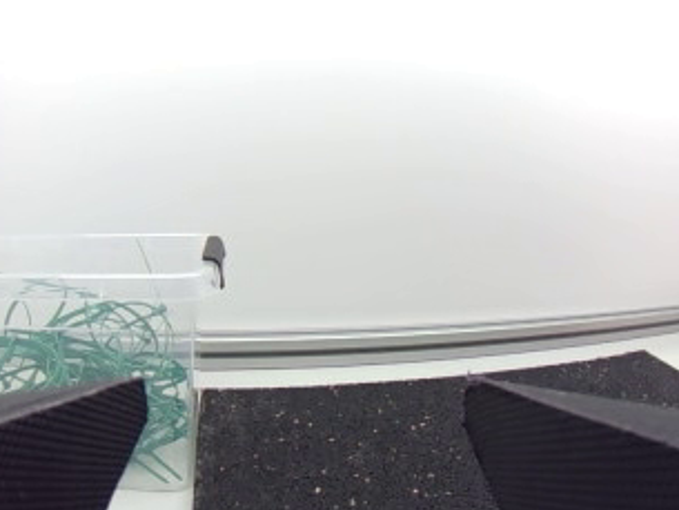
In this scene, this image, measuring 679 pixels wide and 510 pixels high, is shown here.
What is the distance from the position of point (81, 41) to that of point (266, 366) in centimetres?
46.2

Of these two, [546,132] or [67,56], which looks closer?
[67,56]

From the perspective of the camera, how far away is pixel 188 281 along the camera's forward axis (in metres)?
0.297

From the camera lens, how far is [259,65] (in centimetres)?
57.2

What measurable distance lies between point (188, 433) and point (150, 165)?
350 millimetres

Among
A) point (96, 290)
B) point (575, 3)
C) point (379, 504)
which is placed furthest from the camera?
point (575, 3)

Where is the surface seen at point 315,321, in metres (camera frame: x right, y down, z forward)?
(-0.031, 0.087, 0.652)

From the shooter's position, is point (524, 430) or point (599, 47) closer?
point (524, 430)

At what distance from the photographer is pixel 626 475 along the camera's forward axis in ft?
0.179

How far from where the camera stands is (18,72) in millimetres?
504

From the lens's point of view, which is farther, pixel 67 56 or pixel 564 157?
pixel 564 157

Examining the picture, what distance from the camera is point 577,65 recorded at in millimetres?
665

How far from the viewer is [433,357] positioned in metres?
0.646

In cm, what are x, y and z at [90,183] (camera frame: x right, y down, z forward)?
(-30.0, -8.7, 55.4)

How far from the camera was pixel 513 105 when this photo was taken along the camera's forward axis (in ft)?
2.144

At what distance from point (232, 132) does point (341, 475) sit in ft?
1.329

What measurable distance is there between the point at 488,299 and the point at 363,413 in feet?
1.025

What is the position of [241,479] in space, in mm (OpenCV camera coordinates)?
(-72, 171, 351)

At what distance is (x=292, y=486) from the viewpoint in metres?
0.349

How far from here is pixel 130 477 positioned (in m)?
0.333

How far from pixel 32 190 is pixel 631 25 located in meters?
0.925

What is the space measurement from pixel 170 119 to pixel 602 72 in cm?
63.5

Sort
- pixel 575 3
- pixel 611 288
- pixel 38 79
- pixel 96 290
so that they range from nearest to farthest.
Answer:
pixel 96 290, pixel 38 79, pixel 575 3, pixel 611 288
